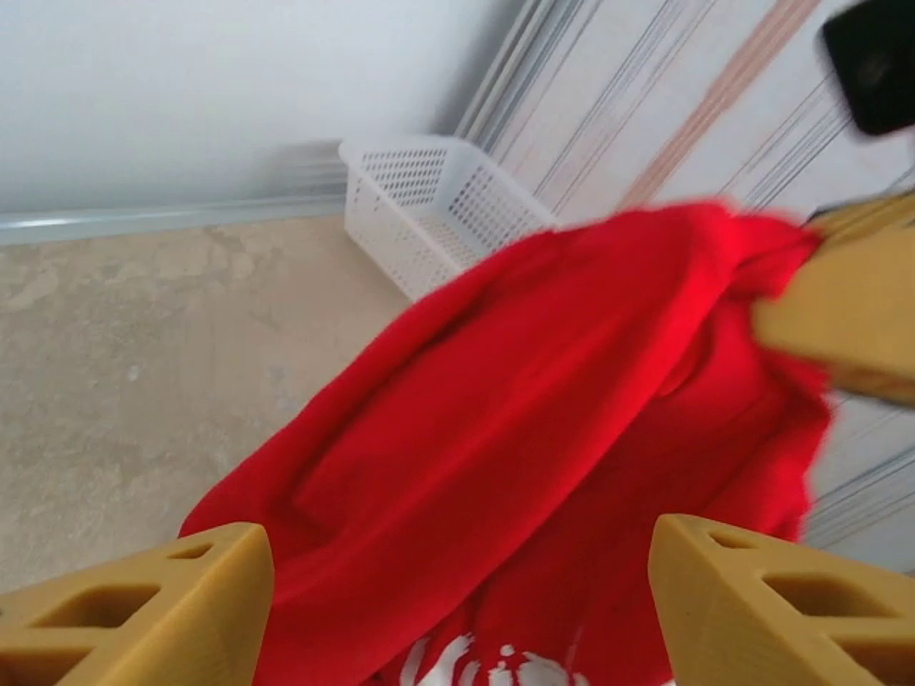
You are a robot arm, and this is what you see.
What is the forward (approach-axis) distance from the jaw tips to the red cloth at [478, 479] in cm? Approximately 4.3 cm
How far do I need to slide sideways to line up with the red cloth in cm? Right 0.6 cm
